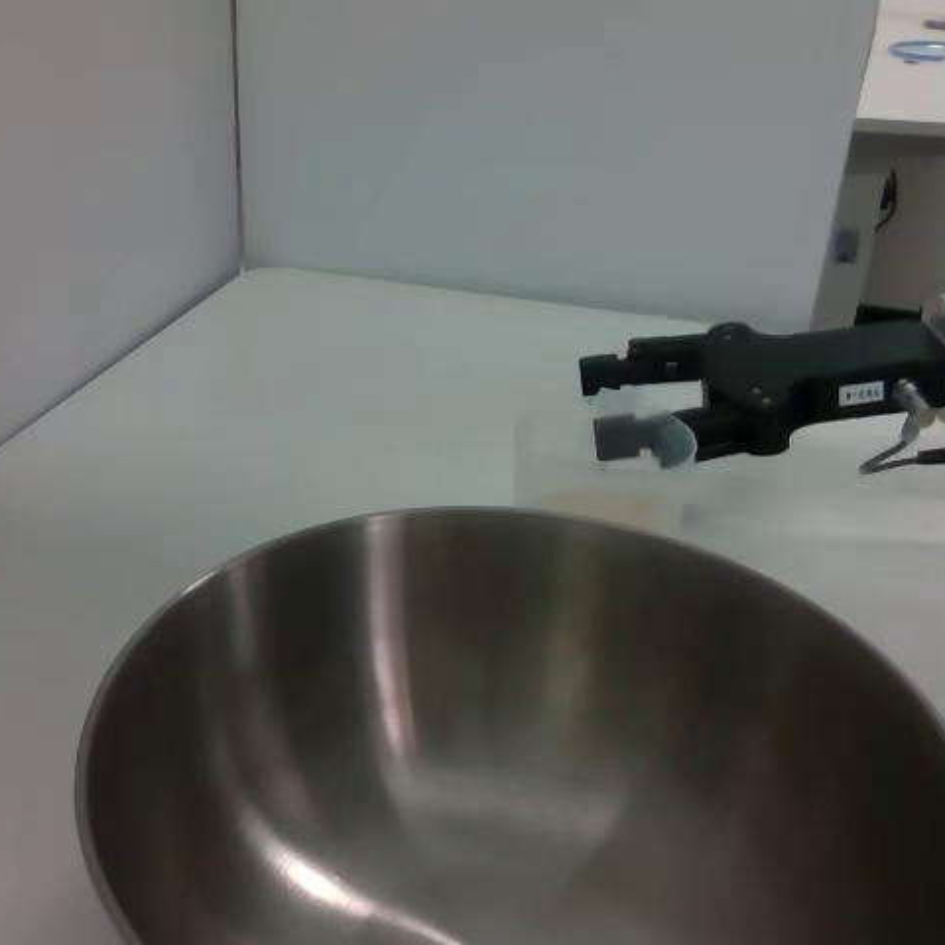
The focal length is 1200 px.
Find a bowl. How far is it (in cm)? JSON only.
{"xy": [510, 747], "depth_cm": 41.1}
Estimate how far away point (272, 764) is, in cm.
38.1
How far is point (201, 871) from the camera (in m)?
0.342
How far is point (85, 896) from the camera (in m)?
0.376
